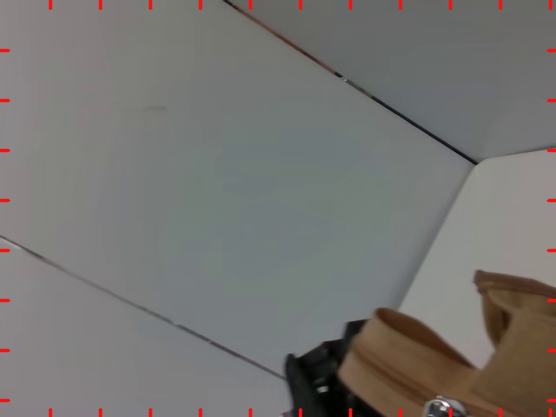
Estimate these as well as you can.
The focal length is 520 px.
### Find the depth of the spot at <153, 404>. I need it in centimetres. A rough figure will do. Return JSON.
{"answer_cm": 70}

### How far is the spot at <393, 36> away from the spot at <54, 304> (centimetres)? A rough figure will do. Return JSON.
{"answer_cm": 52}

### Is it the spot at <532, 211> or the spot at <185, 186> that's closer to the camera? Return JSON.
{"answer": "spot at <532, 211>"}

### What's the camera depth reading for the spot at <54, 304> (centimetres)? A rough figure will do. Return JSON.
{"answer_cm": 67}

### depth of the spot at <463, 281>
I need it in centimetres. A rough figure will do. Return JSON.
{"answer_cm": 64}

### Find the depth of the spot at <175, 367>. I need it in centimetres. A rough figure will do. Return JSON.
{"answer_cm": 71}

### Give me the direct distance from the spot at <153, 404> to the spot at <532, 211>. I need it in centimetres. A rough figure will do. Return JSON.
{"answer_cm": 53}

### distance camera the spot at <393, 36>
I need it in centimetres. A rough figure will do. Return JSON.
{"answer_cm": 58}

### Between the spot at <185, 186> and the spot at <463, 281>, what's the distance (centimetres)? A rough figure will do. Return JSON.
{"answer_cm": 37}

